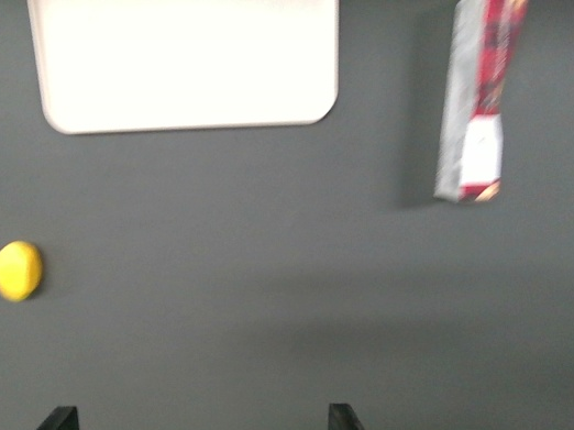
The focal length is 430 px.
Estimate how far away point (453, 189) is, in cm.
53.0
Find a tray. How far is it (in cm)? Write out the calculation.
Location: (186, 62)
Opposite edges: (36, 67), (338, 67)
Span in pixels = 338 - 36 = 302 px
Real span ≈ 38.5 cm
Depth = focal length · real span / span in pixels = 430 · 38.5 / 302 = 54.8 cm
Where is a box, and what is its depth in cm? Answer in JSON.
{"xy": [475, 103], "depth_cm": 49.5}
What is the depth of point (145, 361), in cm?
63.3
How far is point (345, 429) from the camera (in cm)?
12.9
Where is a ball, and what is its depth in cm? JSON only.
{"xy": [18, 271], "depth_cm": 58.1}
